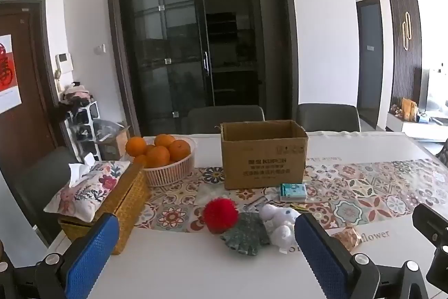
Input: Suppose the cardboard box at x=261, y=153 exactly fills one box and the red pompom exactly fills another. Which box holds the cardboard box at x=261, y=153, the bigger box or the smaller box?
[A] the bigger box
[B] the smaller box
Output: A
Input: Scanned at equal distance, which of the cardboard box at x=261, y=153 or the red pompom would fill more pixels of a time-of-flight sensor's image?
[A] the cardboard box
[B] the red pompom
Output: A
